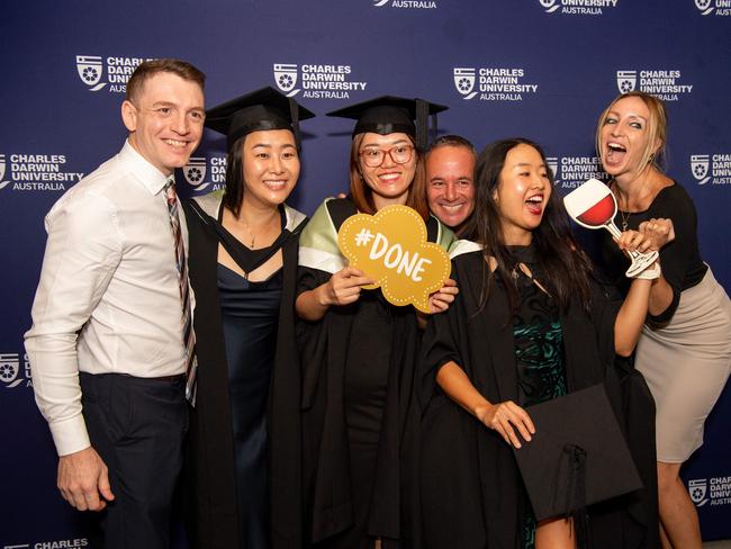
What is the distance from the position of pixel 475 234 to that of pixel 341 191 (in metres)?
1.02

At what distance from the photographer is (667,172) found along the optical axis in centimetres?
333

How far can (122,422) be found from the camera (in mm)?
1814

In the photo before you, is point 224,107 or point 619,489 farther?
point 224,107

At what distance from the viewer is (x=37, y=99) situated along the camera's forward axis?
277cm

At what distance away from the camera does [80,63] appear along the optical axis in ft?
9.14

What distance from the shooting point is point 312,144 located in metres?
3.03

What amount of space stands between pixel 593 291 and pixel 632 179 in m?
0.68

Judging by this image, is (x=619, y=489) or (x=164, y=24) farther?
(x=164, y=24)

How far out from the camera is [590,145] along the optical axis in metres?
3.31

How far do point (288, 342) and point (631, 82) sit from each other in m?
2.37

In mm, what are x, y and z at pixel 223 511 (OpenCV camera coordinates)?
(-521, 867, 2260)

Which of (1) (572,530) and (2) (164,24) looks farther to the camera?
(2) (164,24)

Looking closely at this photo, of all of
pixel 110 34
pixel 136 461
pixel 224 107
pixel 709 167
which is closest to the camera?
pixel 136 461

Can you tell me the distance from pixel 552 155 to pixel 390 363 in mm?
1648

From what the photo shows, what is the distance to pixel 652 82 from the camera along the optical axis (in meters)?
3.32

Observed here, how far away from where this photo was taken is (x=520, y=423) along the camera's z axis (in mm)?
1854

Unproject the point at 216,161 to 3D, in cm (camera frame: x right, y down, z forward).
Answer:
(-72, -55, 299)

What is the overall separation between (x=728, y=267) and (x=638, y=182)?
1.29 metres

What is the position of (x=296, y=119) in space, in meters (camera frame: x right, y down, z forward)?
(-0.26, -0.57, 2.28)

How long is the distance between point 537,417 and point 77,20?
2.56 metres

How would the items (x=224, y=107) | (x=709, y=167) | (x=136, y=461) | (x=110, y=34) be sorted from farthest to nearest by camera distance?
(x=709, y=167)
(x=110, y=34)
(x=224, y=107)
(x=136, y=461)

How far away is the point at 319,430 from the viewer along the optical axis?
232cm
